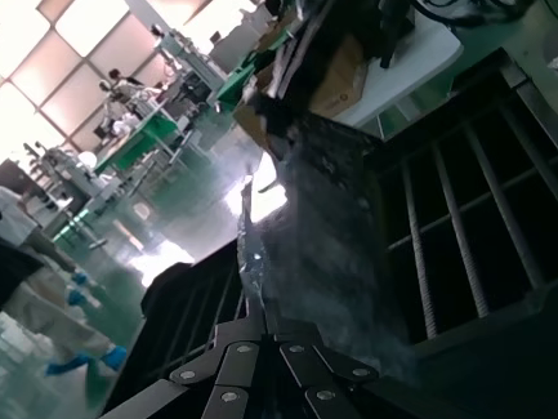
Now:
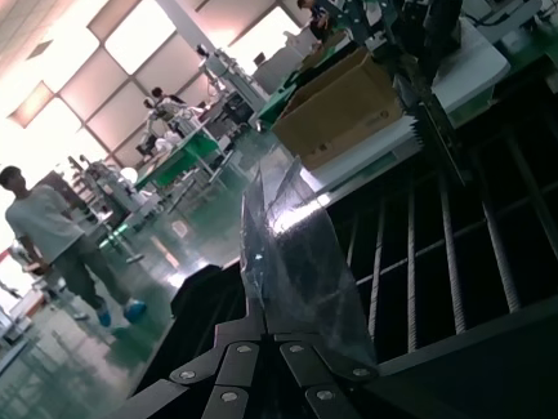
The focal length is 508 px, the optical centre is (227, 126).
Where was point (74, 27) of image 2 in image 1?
[22, 9]
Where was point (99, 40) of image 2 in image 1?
[50, 22]
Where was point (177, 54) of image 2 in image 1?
[131, 35]
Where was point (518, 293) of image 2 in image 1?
[485, 292]
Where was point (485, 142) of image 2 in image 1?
[445, 134]
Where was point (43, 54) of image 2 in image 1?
out of view
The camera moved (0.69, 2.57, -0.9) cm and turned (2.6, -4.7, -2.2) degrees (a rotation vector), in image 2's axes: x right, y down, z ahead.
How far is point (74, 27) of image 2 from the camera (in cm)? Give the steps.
Same point in image 1: (22, 9)
Lens distortion: small
Without the rotation = (22, 9) rotated by (-2.6, 4.7, 2.2) degrees = (75, 29)
Shift in y = 29 - 27 = 2 px, too small to triangulate
Depth by eye ≈ 797.0 cm
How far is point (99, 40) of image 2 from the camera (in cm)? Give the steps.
Same point in image 1: (50, 22)
Lens distortion: small
Without the rotation = (50, 22) rotated by (-2.6, 4.7, 2.2) degrees = (100, 42)
Shift in y = 42 - 40 = 2 px, too small to triangulate
Depth by eye ≈ 801.4 cm
